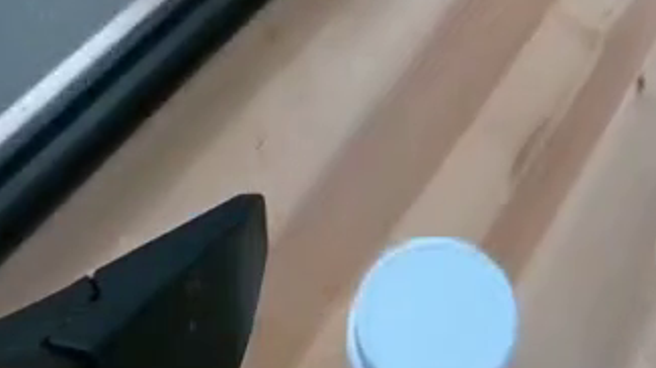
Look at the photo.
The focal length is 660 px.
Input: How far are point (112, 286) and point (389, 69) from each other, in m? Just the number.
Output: 0.192
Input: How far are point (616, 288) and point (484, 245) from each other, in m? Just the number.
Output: 0.046
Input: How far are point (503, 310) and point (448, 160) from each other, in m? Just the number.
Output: 0.101
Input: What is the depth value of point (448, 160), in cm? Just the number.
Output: 23.7
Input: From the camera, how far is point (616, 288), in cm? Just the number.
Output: 21.3
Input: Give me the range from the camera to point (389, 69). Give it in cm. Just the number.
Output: 25.4
